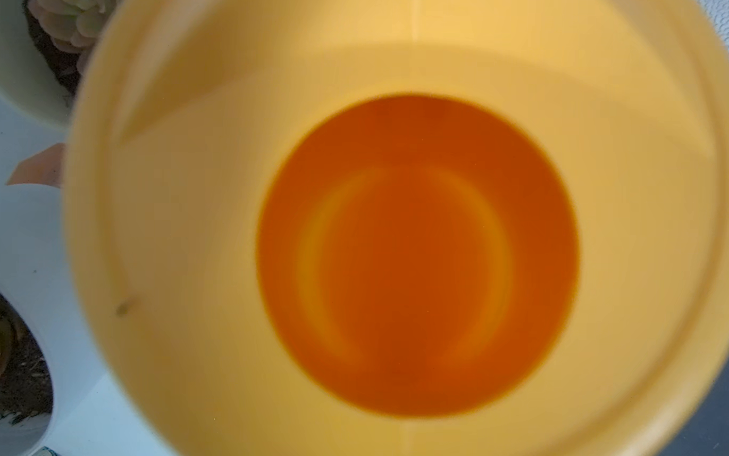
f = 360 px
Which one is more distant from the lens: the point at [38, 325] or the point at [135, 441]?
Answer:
The point at [135, 441]
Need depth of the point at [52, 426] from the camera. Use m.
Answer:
Approx. 0.187 meters
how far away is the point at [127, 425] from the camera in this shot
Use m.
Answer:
Approx. 0.345 meters
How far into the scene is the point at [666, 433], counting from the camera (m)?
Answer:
Approx. 0.055 meters
